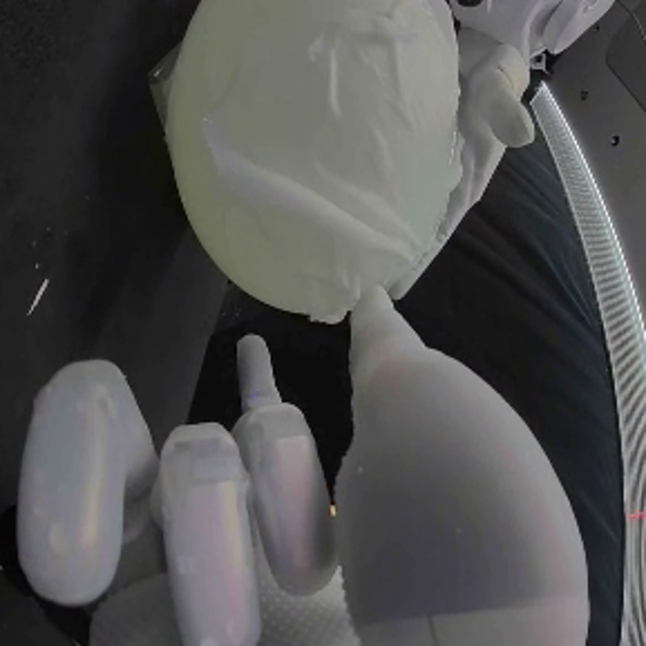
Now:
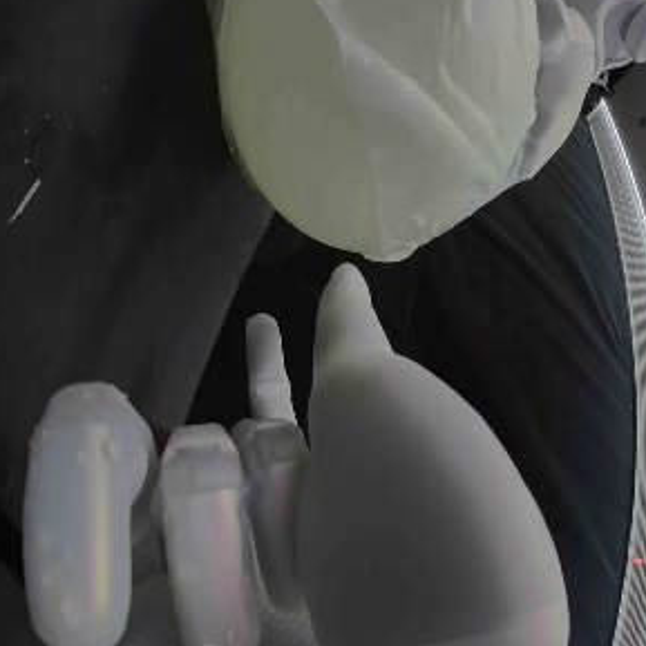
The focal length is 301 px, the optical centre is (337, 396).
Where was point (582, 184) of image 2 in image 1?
[532, 169]
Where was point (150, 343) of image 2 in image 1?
[140, 398]
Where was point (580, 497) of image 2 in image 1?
[568, 468]
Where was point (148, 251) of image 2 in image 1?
[131, 319]
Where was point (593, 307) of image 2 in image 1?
[556, 284]
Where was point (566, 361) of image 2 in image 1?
[536, 341]
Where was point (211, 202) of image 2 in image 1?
[179, 266]
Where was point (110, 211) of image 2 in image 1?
[99, 292]
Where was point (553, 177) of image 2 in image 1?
[504, 171]
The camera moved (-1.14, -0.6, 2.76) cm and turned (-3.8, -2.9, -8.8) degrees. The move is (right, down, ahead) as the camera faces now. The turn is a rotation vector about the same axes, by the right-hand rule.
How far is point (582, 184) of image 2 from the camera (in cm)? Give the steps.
In image 1: (532, 169)
Lens distortion: too large to triangulate
Estimated depth ≈ 118.7 cm
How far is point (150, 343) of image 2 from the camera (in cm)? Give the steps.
In image 1: (140, 398)
Lens distortion: too large to triangulate
Estimated depth ≈ 17.2 cm
